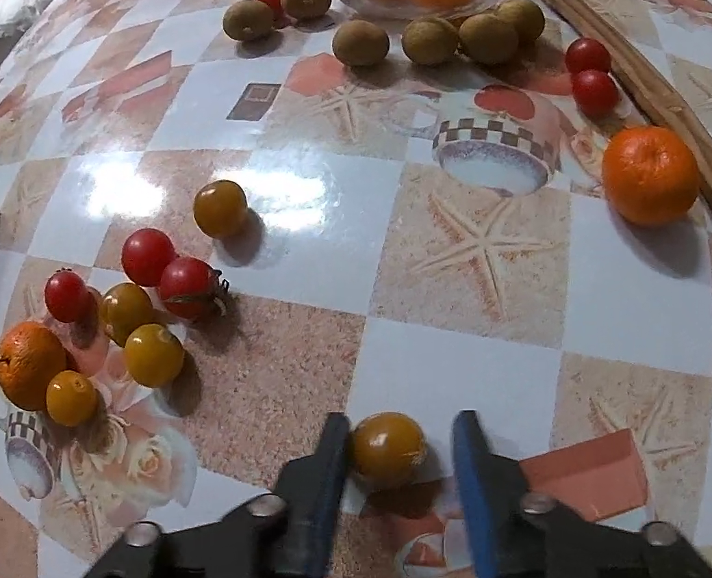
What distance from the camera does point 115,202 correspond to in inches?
7.08

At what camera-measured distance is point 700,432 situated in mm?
105

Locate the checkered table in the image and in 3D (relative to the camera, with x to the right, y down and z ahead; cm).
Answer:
[478,290], at (4.1, 0.0, 13.7)

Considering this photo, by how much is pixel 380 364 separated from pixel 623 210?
10.4cm

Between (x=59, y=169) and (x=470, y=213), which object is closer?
(x=470, y=213)

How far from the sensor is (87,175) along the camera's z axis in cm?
19.2

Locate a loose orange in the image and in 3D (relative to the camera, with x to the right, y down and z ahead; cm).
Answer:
(651, 185), at (9.8, -3.7, 11.3)

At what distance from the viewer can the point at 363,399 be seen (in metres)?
0.13

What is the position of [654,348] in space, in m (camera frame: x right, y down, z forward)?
(0.104, 0.019, 0.119)

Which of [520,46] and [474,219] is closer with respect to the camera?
[474,219]

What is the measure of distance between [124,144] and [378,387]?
0.18 metres

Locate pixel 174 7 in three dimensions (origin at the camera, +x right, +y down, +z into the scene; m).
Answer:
(-0.143, -0.215, 0.246)

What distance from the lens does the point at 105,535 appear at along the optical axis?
12.6cm

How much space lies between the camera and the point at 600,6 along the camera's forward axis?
0.19 meters

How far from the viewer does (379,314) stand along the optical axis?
0.459ft

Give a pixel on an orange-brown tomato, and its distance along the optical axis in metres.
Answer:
[388,447], 0.107 metres

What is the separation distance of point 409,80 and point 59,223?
0.19 metres

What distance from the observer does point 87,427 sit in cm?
14.3

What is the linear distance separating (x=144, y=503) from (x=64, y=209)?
0.16 m
